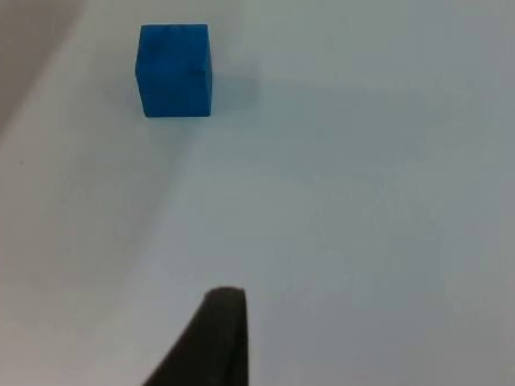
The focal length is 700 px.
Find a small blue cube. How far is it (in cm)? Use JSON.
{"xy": [172, 60], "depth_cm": 47.9}
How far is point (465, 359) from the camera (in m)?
0.39
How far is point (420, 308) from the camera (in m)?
0.41
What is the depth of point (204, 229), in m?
0.44
